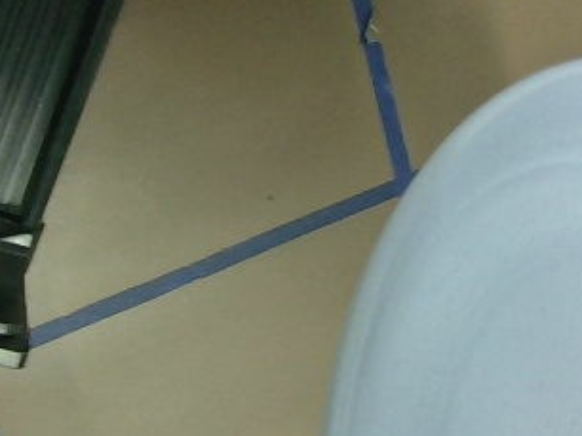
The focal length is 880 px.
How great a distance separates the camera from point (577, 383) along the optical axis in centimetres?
22.3

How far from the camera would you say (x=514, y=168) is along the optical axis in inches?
8.14

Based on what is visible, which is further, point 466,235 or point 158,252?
point 158,252

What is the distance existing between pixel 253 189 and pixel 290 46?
73 millimetres

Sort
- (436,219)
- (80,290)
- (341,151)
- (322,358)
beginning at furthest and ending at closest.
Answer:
(322,358) > (341,151) > (80,290) > (436,219)

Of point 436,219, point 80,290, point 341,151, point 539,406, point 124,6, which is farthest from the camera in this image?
point 341,151

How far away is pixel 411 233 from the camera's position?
18.9 cm

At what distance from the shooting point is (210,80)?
0.42 m

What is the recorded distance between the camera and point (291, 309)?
18.50 inches

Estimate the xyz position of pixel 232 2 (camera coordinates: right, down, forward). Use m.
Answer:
(-0.027, -0.101, 0.412)

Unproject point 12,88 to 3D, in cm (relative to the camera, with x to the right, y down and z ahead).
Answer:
(-11.9, -5.5, 37.0)

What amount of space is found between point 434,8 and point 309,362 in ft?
0.65

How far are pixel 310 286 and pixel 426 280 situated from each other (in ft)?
0.89

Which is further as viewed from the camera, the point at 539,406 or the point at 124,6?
the point at 124,6

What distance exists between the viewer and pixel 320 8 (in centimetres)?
43.0

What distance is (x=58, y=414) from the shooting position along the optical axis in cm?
43.8

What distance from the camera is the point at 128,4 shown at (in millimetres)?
392

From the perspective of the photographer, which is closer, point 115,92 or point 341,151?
point 115,92

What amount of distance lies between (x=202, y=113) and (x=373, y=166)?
0.10 metres

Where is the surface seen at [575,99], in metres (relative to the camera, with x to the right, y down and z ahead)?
(0.066, -0.027, 0.207)

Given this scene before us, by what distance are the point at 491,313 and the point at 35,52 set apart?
9.49 inches

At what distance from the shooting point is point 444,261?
0.20m

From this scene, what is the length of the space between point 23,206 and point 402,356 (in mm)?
241
